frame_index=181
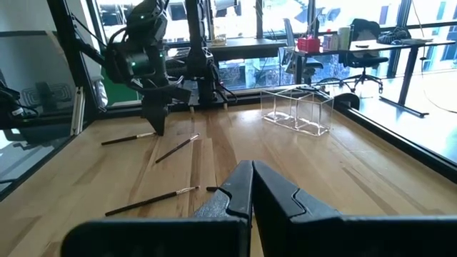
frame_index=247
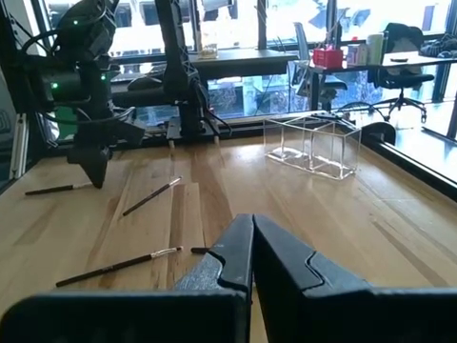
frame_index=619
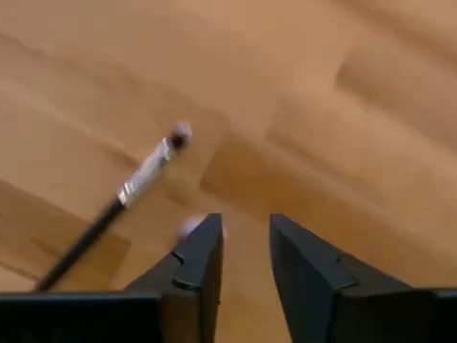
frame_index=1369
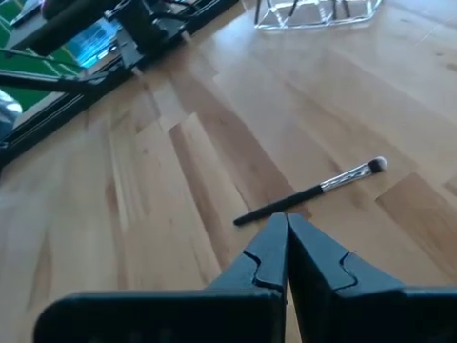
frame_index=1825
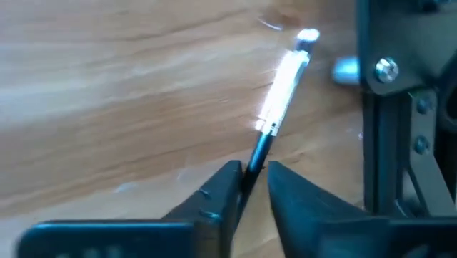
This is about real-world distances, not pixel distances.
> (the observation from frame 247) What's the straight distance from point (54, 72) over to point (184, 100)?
I'd say 0.31 meters.
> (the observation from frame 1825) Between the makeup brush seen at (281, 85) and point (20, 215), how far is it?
roughly 0.11 meters
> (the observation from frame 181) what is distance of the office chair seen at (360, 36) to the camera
That's 3.11 meters.
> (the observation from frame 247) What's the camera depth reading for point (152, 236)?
Close to 0.41 meters.
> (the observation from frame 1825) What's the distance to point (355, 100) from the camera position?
Depth: 0.12 meters.
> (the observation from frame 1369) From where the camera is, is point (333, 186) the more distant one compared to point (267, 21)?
No
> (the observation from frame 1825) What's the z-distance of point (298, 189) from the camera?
It's roughly 0.08 meters from the lens.
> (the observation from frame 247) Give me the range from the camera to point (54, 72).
0.43 meters or so.
